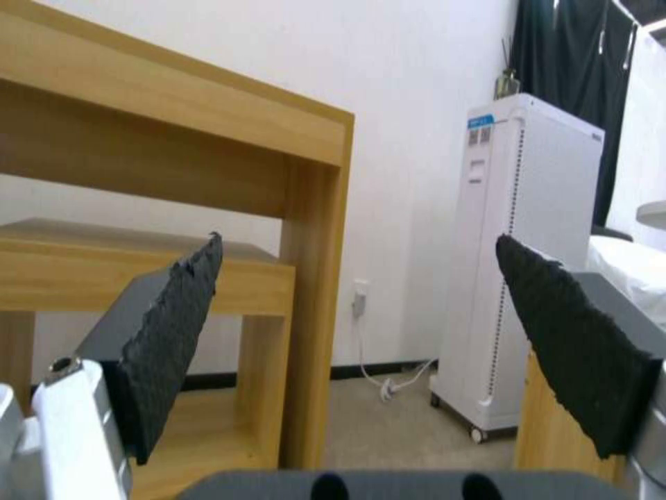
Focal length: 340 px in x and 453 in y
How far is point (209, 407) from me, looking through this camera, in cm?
108.6 cm
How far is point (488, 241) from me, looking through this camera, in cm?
133.5 cm
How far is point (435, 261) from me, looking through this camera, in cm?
200.5 cm
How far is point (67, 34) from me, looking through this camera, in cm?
54.5 cm
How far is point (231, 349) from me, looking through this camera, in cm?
145.2 cm
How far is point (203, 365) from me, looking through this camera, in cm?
140.2 cm
